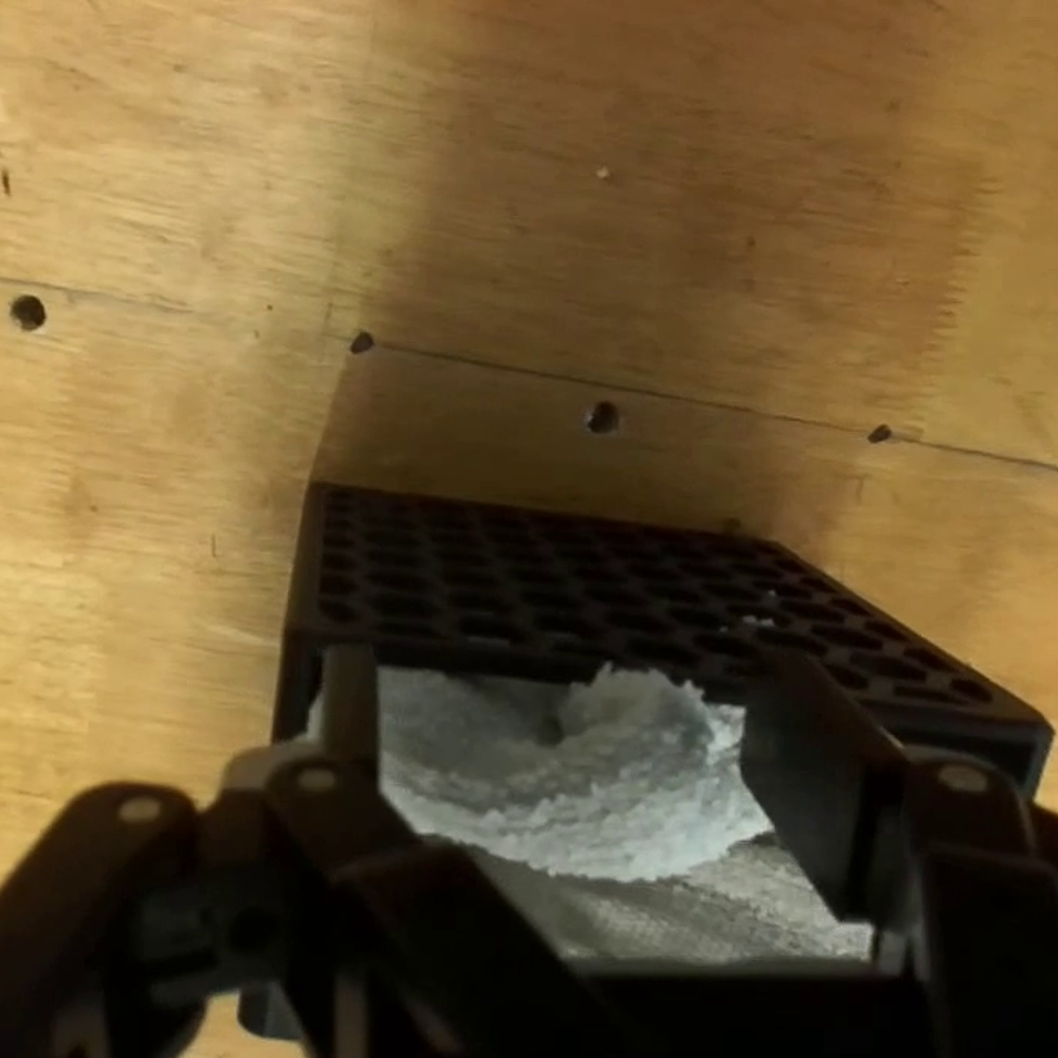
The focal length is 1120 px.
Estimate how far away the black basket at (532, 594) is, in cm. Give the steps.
Actual size ~ 13.3 cm
Edge pixels: (288, 610), (954, 659)
Size in pixels = sqrt((954 - 288)**2 + (659 - 610)**2) = 668 px
Depth = focal length * actual size / size in pixels = 1120 * 13.3 / 668 = 22.3 cm
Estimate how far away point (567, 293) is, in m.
0.303
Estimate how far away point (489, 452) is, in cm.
31.5
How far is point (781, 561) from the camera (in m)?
0.296
